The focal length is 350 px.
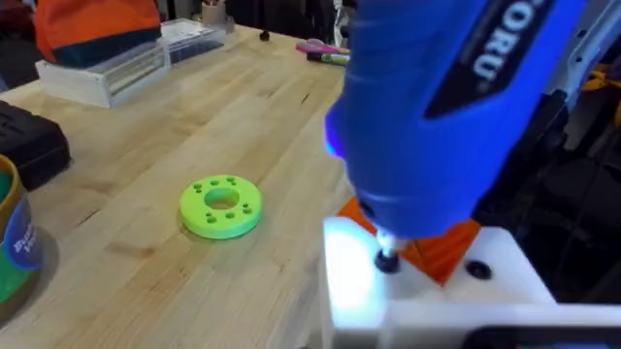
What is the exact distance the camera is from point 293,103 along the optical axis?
0.634 meters

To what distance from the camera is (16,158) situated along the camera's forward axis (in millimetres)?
365

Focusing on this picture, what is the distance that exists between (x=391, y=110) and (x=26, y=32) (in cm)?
418.5

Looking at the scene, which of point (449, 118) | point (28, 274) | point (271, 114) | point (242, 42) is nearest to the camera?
point (449, 118)

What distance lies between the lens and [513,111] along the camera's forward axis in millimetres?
95

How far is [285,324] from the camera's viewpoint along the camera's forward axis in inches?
11.88

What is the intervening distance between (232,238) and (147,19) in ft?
1.575

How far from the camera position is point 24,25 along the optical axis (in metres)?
3.132

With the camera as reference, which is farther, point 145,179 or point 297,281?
point 145,179

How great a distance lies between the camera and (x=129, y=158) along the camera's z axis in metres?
0.457

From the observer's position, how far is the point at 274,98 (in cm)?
64.3

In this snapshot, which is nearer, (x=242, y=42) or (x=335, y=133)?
(x=335, y=133)

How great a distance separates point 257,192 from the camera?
403 millimetres

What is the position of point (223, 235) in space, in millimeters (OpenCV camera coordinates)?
(-86, 58, 361)

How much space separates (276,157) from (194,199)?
14.8 centimetres

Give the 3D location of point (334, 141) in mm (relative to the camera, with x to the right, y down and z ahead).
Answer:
(9, -13, 125)

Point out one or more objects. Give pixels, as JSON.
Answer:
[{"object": "screw", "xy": [387, 261]}, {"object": "boxy white plastic holder", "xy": [427, 292]}]

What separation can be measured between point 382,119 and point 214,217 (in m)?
0.292
